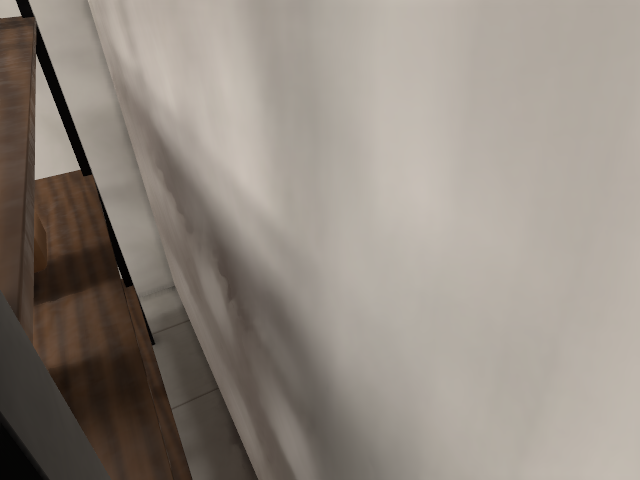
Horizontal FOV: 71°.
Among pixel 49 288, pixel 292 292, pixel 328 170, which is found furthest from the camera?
pixel 49 288

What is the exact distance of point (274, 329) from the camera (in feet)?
2.44

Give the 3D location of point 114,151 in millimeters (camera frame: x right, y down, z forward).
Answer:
(-1153, -497, 2518)

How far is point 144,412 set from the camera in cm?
96.1

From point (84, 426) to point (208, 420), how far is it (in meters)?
1.35

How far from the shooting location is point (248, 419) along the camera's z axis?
153.9 centimetres

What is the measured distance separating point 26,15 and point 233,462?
199.7cm

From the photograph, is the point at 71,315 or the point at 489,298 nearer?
the point at 489,298

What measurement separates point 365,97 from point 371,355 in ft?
0.77

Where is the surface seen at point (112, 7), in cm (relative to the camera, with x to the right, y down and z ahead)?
(-62.8, -70.4, 135.9)

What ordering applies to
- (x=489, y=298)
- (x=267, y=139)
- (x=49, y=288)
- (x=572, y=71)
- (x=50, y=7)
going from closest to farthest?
(x=572, y=71) < (x=489, y=298) < (x=267, y=139) < (x=49, y=288) < (x=50, y=7)

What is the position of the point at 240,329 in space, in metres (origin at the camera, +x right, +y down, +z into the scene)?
(-0.190, 0.214, 1.073)

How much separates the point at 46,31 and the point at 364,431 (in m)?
2.43

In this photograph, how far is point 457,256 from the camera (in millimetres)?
258

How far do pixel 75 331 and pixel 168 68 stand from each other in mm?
746

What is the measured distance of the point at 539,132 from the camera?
18.5 centimetres

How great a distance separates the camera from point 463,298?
0.27 meters

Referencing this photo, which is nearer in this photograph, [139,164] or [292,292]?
[292,292]

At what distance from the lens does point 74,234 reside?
1.61 meters

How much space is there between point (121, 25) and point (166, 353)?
1.84 meters

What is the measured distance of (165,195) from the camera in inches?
67.12

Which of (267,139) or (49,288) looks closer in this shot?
(267,139)

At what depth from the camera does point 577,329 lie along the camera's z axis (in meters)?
0.20
